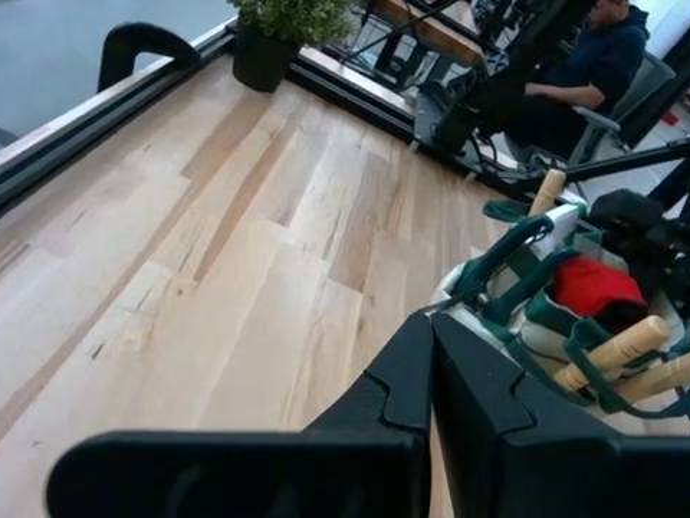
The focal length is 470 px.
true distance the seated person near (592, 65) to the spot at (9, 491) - 277.1 centimetres.
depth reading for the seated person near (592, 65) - 231.3 centimetres.
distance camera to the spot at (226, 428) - 31.1 centimetres.
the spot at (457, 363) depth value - 7.8 centimetres.
